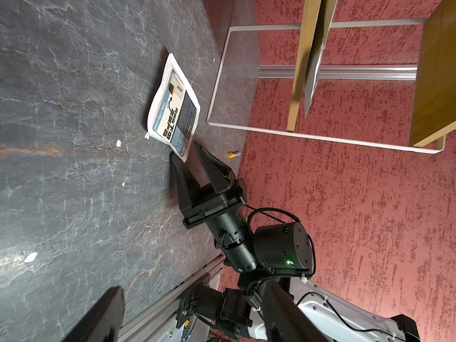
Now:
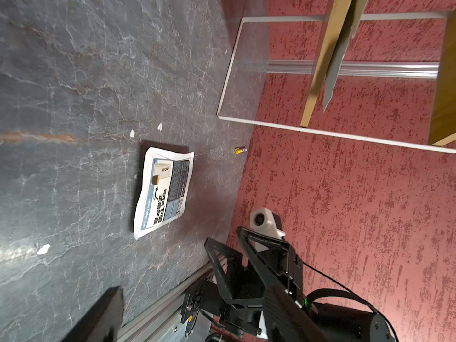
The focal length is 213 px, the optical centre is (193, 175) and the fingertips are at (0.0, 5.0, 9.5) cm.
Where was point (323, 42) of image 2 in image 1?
[299, 50]
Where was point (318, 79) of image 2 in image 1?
[298, 86]
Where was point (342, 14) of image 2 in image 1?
[311, 27]
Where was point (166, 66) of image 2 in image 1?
[151, 77]
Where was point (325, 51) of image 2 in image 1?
[300, 61]
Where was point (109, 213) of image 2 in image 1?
[97, 220]
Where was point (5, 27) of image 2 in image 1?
out of view
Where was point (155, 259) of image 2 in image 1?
[146, 264]
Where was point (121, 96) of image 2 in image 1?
[106, 108]
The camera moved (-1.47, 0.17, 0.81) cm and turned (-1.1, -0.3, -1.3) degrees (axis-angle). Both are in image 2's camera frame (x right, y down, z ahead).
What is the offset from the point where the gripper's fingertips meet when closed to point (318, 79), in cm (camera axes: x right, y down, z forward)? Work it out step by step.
Same point in image 1: (298, 86)
Lens distortion: small
Corrected for the turn = (298, 86) rotated by (1.1, 0.3, 1.3) degrees = (302, 83)
Shift in x = 302 − 318 = -16 px
Pixels from centre = 302 − 193 = 109 px
Depth = (focal length × move right − pixels from centre × move ahead) / shift = (213 × (-1.47) − 109 × 0.81) / (-16) = (-313.11 − 88.29) / (-16) = -401.4 / (-16) = 25.1 cm
Right of the camera ≈ 14.8 cm
Down from the camera ≈ -10.6 cm
From the fingertips = (right, down, depth) − fingertips = (14.8, -10.6, 25.1) − (0.0, 5.0, 9.5) = (14.8, -15.6, 15.6) cm
If I closed now, would that point be between the fingertips? no
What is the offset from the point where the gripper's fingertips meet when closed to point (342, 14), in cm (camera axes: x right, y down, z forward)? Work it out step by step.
Same point in image 1: (311, 27)
Lens distortion: small
Corrected for the turn = (311, 27) rotated by (1.1, 0.3, 1.3) degrees = (318, 23)
Shift in x = 318 − 342 = -24 px
Pixels from centre = 318 − 193 = 125 px
Depth = (focal length × move right − pixels from centre × move ahead) / shift = (213 × (-1.47) − 125 × 0.81) / (-24) = (-313.11 − 101.25) / (-24) = -414.36 / (-24) = 17.3 cm
Right of the camera ≈ 12.2 cm
Down from the camera ≈ -12.4 cm
From the fingertips = (right, down, depth) − fingertips = (12.2, -12.4, 17.3) − (0.0, 5.0, 9.5) = (12.2, -17.4, 7.8) cm
If I closed now, would that point be between the fingertips? no
